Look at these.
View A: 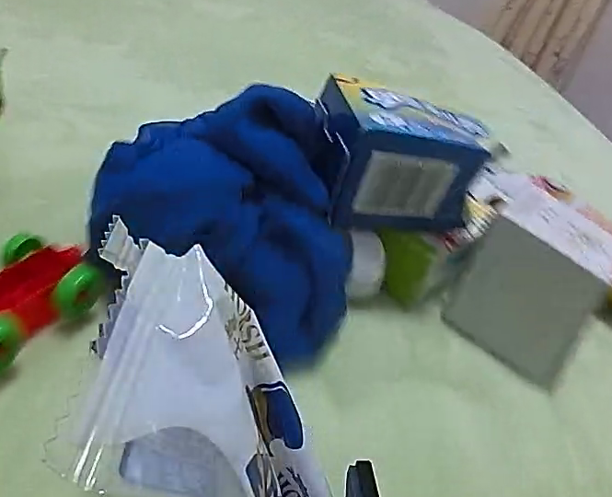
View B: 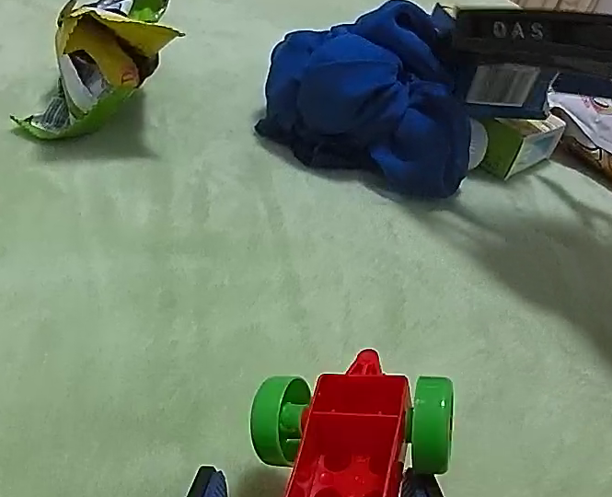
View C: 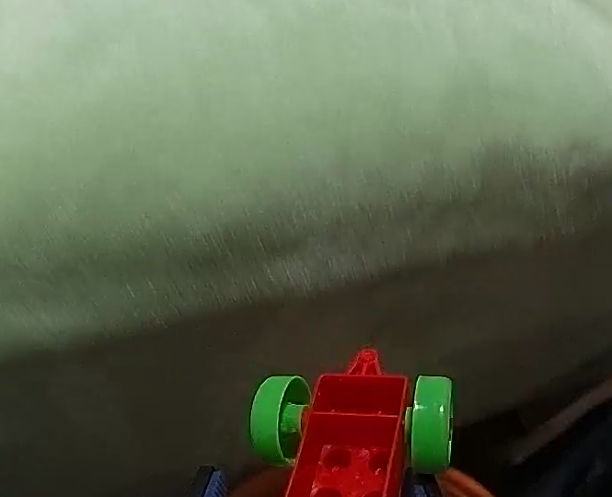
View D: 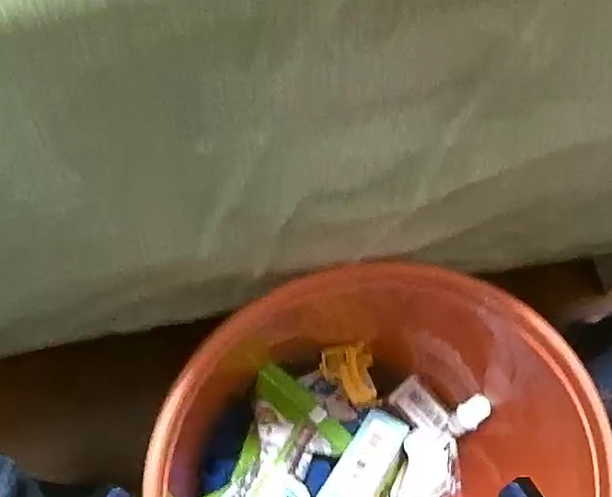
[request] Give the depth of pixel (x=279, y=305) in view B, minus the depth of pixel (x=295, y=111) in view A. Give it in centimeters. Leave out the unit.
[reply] -4.1
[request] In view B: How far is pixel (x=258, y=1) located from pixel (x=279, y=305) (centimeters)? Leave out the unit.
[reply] 39.4
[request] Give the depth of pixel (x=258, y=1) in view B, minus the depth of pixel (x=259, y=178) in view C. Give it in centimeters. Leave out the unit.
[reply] 32.9
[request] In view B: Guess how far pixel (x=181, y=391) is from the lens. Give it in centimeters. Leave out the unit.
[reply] 14.4
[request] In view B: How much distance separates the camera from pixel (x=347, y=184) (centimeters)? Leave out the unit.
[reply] 25.2
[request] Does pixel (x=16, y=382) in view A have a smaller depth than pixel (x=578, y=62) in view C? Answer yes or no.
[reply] Yes.
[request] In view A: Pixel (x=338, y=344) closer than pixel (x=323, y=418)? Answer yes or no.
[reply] No.
